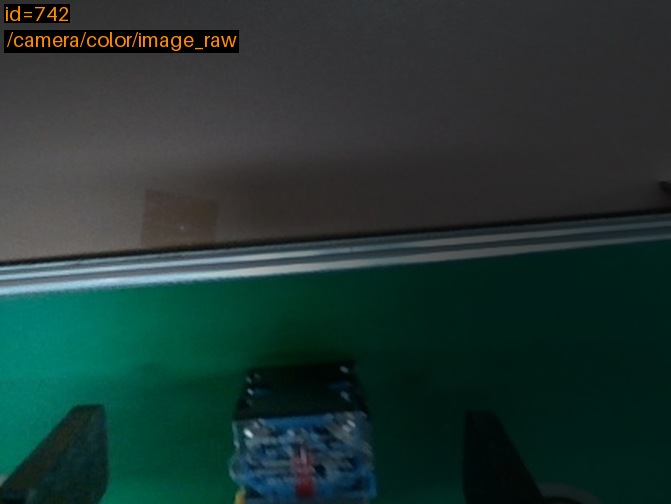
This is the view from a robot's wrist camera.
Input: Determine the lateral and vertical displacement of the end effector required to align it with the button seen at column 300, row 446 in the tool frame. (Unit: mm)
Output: right 3 / down 0
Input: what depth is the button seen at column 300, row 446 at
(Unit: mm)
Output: 153
